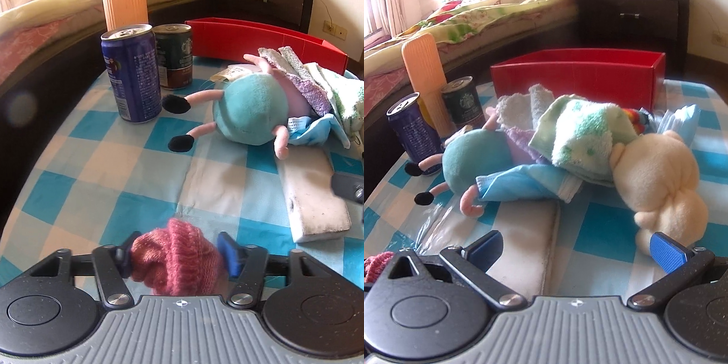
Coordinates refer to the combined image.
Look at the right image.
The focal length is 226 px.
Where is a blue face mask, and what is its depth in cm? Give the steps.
Location: (520, 185)
Opposite edges: (476, 182), (581, 183)
Size in the image = sqrt((581 - 476)^2 + (183 - 182)^2) = 105 px
True size ≈ 8.9 cm
Distance from the camera = focal length * true size / size in the image = 226 * 8.9 / 105 = 19.2 cm
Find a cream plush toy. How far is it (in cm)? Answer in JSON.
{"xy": [659, 177], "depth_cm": 15.5}
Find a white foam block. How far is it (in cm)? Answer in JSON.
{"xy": [526, 243], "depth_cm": 17.7}
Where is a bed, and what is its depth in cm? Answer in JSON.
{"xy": [453, 22], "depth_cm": 45.9}
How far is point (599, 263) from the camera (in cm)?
17.9
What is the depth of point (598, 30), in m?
0.925
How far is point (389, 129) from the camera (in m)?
0.403
